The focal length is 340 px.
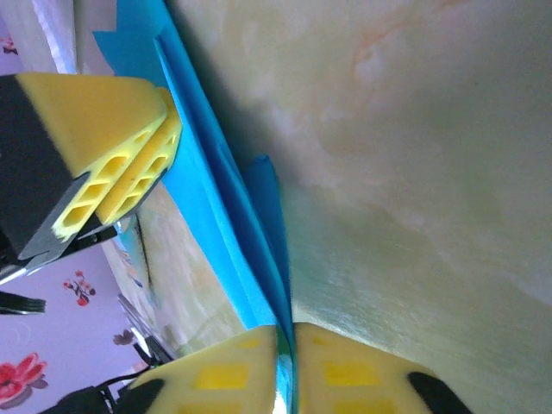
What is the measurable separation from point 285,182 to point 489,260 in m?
0.06

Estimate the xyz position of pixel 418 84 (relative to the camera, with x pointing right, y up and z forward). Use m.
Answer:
(0.025, 0.022, 0.060)

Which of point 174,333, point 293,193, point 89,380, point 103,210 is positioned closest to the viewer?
point 293,193

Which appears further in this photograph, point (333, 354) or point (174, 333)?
point (174, 333)

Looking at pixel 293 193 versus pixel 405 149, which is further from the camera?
pixel 293 193

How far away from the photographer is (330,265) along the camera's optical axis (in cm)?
9.9

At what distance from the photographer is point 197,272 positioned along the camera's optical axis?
0.20 meters

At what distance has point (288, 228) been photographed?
0.11 meters

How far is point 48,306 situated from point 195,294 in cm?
54.7

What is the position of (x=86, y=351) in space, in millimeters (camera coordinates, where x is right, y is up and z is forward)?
(-376, -282, 651)

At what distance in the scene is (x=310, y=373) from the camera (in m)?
0.07

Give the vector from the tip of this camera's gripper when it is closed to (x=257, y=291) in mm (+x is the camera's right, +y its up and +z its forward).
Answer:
(-8, 10, 13)

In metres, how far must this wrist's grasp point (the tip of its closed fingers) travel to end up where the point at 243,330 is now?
0.09

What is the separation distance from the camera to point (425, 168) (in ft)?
0.21

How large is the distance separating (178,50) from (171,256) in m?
0.16

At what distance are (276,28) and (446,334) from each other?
0.271 feet

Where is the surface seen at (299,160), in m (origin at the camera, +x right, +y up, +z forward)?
(0.006, 0.013, 0.093)

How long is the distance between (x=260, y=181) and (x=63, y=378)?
0.74 metres

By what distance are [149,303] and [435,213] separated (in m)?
0.37

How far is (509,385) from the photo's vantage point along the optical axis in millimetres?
68

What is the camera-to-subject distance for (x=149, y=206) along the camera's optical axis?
23.5 centimetres

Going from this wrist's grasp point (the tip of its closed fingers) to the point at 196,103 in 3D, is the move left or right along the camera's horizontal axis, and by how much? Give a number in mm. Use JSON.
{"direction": "left", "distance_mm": 29}

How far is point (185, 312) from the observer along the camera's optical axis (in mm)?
270

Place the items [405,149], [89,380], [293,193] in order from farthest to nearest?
[89,380]
[293,193]
[405,149]

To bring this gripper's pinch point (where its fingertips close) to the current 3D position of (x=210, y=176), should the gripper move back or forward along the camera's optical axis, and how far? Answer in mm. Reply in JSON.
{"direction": "forward", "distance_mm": 17}

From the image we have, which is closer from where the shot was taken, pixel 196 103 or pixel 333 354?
pixel 333 354

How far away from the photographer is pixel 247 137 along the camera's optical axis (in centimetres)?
10.9
